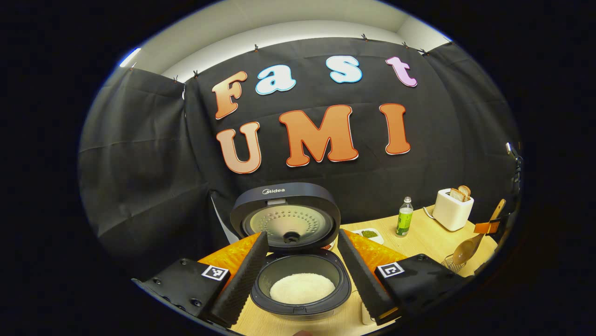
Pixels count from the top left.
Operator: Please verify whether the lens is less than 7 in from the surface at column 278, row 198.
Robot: no
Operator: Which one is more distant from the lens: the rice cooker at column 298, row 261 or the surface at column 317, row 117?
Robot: the surface at column 317, row 117
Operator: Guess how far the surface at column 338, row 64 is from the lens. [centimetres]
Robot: 61.1 cm
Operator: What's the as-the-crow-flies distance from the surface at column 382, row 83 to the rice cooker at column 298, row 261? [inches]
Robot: 37.8 in
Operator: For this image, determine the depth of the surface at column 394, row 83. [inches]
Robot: 22.0 in
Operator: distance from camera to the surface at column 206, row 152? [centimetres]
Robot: 90.7 cm
